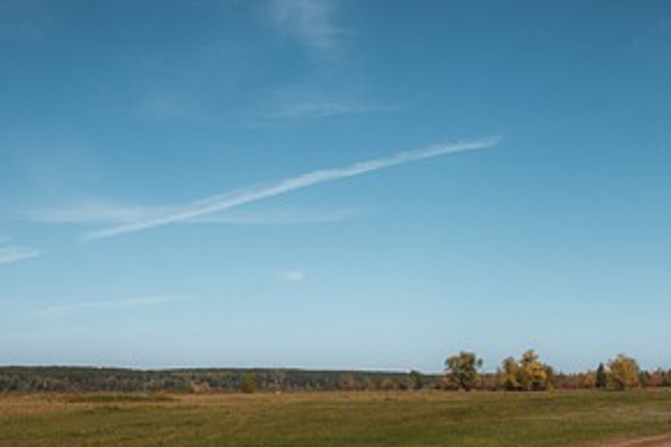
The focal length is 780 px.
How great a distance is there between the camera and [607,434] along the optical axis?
141ft

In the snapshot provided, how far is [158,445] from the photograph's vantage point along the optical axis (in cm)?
3941

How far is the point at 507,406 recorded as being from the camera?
67.7 metres

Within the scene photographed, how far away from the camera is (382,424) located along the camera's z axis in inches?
1947

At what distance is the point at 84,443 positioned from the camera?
3989cm

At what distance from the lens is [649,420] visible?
175 feet

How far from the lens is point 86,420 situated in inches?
2107

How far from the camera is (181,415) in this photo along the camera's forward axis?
6116cm

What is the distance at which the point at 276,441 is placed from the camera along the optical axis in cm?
4006
